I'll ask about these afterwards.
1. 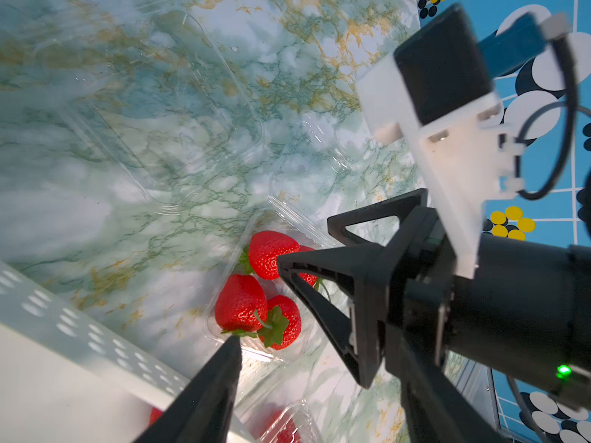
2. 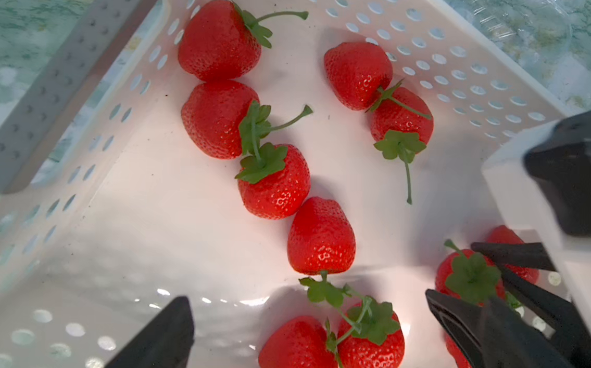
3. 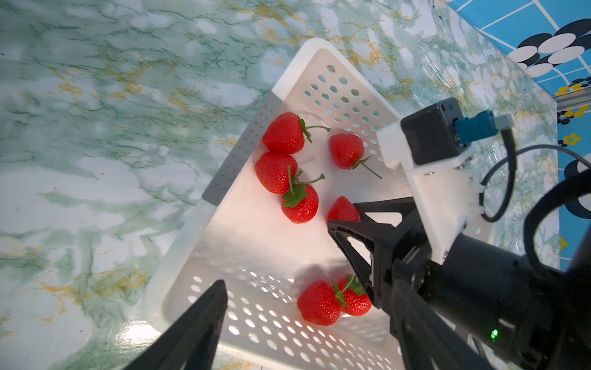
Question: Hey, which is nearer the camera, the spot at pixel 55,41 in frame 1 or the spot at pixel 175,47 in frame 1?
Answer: Closer: the spot at pixel 55,41 in frame 1

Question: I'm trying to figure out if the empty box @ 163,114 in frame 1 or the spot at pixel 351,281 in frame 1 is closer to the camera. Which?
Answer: I'd say the spot at pixel 351,281 in frame 1.

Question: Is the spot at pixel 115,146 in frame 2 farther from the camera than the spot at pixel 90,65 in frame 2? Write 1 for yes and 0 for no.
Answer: 1

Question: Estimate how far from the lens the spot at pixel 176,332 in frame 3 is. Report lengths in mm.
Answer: Estimated at 65 mm.

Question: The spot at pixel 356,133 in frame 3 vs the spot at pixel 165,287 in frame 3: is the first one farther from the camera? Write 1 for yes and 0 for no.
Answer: 1

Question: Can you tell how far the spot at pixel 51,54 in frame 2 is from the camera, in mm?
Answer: Approximately 187 mm.

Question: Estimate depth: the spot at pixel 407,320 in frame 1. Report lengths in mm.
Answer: Around 92 mm.

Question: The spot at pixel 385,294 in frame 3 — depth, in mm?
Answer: About 161 mm from the camera.

